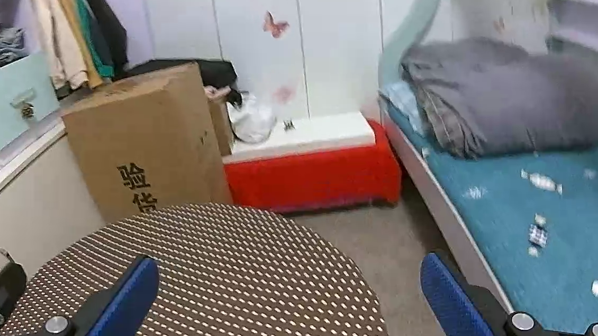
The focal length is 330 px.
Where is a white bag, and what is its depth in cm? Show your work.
Location: (254, 122)
Edge pixels: (242, 104), (266, 140)
Apparent span = √((266 − 242)² + (140 − 104)²) = 43 px
Physical span ≈ 19.5 cm
Distance from the camera = focal length × physical span ÷ apparent span = 330 × 19.5 ÷ 43 = 149.7 cm
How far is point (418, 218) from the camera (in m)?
1.432
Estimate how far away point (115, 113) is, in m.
0.897
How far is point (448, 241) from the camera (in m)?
0.915
